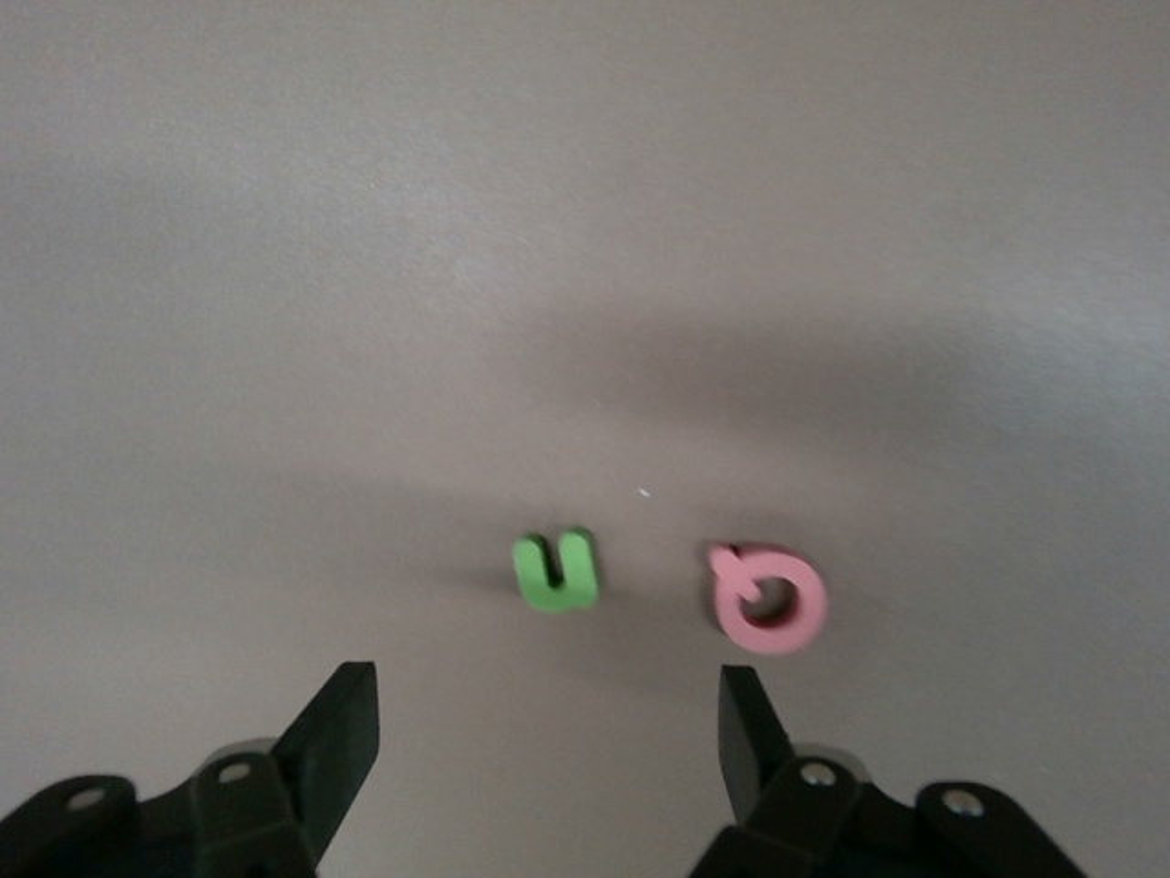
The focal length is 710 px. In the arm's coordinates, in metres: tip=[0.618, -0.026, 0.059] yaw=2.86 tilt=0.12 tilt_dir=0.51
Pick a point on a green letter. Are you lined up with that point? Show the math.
Green letter: at (556, 595)
Spot straight below the gripper: (572, 615)
Gap right in the image ≈ -0.005 m
Gap up in the image ≈ 0.007 m
Image right, in the arm's axes = (cos(yaw), sin(yaw)) = (cos(2.86), sin(2.86)) = (-0.961, 0.278)
Image up, in the arm's axes = (-sin(yaw), cos(yaw)) = (-0.278, -0.961)
Move = gap right * image right + gap up * image up = -0.005 * (-0.961, 0.278) + 0.007 * (-0.278, -0.961) = (0.003, -0.008) m
New position = tip + move = (0.618, -0.026) + (0.003, -0.008) = (0.621, -0.034) m
Distance to move = sqrt(0.003^2 + (-0.008)^2) = 0.009 m
Lined up (within 0.02 m)? 0.009 < 0.02, so yes
